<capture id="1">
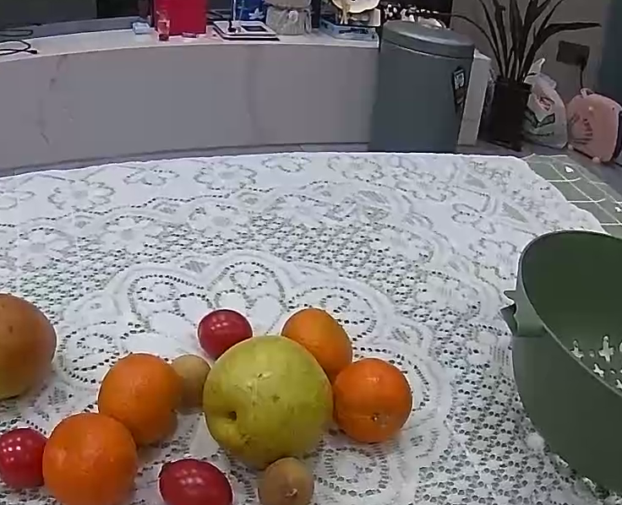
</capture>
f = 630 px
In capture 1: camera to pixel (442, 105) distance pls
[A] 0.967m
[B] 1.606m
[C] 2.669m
B
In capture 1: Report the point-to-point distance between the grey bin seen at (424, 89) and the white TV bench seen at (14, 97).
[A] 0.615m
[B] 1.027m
B
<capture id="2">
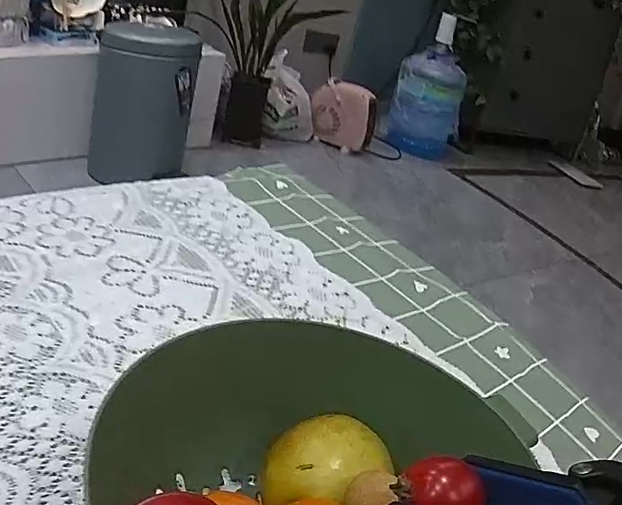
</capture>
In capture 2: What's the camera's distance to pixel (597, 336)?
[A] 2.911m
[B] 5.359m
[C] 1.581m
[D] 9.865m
C
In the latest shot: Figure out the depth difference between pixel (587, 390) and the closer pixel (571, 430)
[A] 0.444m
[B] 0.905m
B
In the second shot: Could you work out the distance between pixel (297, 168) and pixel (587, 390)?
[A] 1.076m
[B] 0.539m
A
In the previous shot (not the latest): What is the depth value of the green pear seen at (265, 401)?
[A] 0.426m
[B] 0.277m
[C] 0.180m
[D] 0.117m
B
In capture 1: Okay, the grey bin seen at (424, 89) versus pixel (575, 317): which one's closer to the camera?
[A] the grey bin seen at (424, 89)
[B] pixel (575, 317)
B
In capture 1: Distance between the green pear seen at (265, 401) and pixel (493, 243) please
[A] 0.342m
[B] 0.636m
A
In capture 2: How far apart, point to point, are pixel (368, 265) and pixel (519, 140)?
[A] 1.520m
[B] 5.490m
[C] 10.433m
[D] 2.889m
D
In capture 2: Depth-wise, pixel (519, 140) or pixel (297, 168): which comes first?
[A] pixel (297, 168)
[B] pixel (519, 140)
A
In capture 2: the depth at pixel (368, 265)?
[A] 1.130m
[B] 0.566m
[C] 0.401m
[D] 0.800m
B
